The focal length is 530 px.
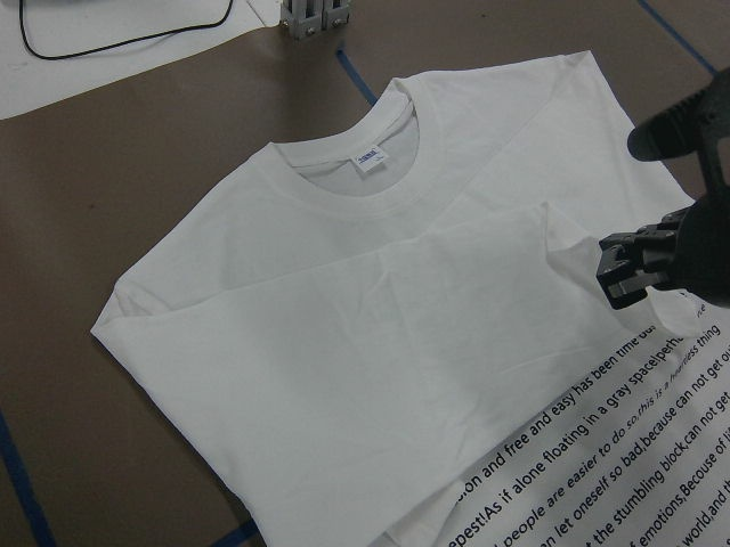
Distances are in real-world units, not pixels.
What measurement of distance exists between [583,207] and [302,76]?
0.995 feet

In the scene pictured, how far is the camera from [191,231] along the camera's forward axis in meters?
0.44

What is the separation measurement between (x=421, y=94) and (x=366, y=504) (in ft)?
1.27

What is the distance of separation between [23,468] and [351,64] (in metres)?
0.45

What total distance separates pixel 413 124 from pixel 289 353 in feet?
0.86

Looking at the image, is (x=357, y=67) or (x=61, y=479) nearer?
(x=61, y=479)

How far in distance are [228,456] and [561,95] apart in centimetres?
48.4

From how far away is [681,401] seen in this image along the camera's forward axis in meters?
0.44

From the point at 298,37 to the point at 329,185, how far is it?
0.576ft

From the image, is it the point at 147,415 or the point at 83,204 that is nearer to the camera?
the point at 147,415

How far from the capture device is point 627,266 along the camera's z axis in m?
0.36

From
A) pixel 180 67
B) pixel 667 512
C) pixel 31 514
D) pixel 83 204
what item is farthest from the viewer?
pixel 180 67

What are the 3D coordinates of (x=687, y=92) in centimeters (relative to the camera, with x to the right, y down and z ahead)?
(36.6, -20.9, 60.1)

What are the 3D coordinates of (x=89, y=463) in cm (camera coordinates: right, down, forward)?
(-18.8, 12.7, 36.1)

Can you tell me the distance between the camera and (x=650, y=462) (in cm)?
41.6

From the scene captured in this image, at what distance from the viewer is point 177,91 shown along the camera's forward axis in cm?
49.9

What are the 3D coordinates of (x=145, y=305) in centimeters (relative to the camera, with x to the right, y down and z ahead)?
(-17.0, 2.3, 41.0)

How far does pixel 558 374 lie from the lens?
43.5cm

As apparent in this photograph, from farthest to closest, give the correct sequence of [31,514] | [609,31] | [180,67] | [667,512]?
[609,31]
[180,67]
[667,512]
[31,514]

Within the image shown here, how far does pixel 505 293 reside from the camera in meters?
0.46

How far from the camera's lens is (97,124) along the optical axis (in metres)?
0.47

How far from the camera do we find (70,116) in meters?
0.47

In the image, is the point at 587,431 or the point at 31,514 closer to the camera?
the point at 31,514
